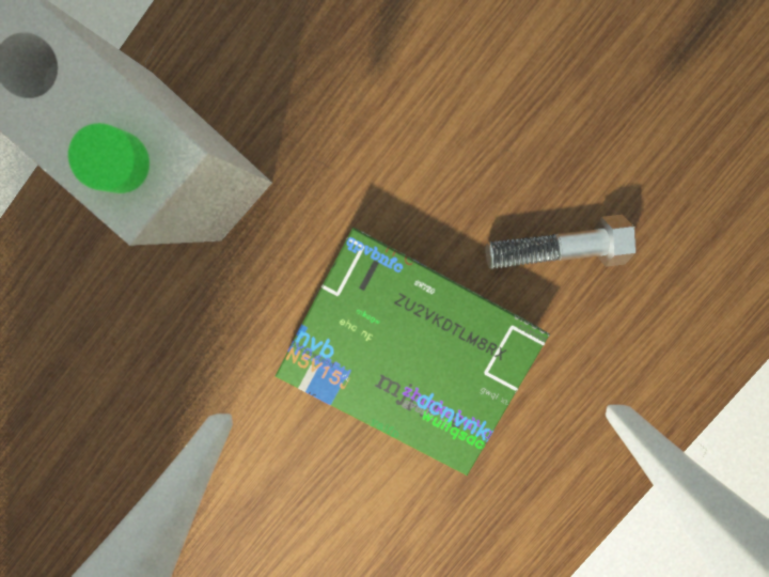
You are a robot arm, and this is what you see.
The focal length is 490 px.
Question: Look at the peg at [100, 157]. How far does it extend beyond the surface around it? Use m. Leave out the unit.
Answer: 0.01

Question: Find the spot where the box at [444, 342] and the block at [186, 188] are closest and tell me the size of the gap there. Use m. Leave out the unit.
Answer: 0.04

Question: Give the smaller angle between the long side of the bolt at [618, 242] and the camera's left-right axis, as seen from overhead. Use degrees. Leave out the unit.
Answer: 7

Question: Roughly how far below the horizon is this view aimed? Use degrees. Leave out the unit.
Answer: 84

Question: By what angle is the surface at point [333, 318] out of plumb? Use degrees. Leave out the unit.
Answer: 90

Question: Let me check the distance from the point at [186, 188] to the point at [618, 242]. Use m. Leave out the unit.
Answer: 0.17

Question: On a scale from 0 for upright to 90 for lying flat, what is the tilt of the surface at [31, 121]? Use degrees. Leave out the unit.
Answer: 90

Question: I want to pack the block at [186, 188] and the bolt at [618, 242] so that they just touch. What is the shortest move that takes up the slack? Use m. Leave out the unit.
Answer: 0.10

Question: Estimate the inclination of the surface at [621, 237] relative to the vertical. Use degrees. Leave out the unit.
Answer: 90

